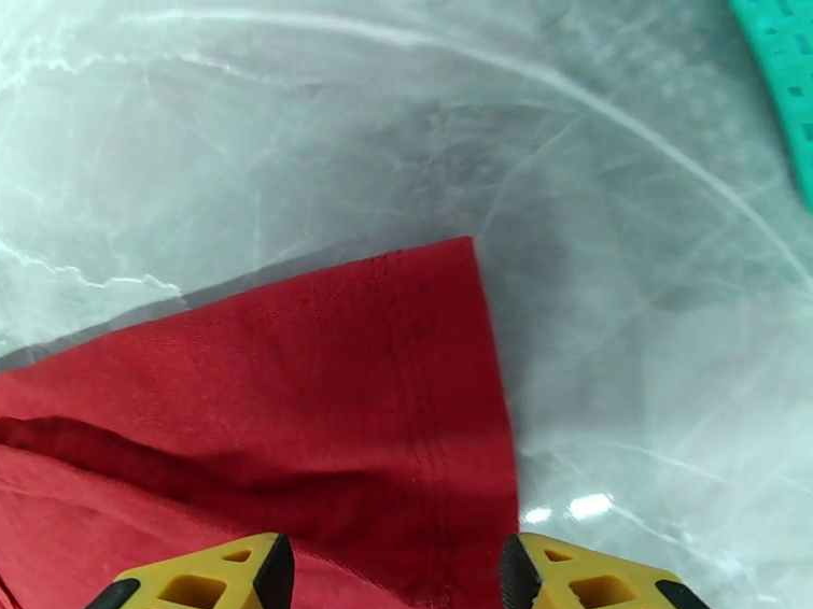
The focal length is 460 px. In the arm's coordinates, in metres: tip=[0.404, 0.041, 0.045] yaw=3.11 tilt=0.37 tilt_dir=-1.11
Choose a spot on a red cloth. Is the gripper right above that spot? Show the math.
Red cloth: at (323, 407)
Spot straight below the gripper: (424, 491)
Gap right in the picture ≈ -0.028 m
Gap up in the picture ≈ 0.024 m
Picture right, in the arm's axes = (cos(yaw), sin(yaw)) = (cos(3.11), sin(3.11)) = (-1.000, 0.032)
Picture up, in the arm's axes = (-sin(yaw), cos(yaw)) = (-0.032, -1.000)
Move = gap right × picture right + gap up × picture up = -0.028 × (-1.000, 0.032) + 0.024 × (-0.032, -1.000) = (0.027, -0.025) m
New position = tip + move = (0.404, 0.041) + (0.027, -0.025) = (0.431, 0.016) m
Distance to move = √(0.027² + (-0.025)²) = 0.037 m
Lined up (within 0.02 m)? 0.037 ≥ 0.02, so no
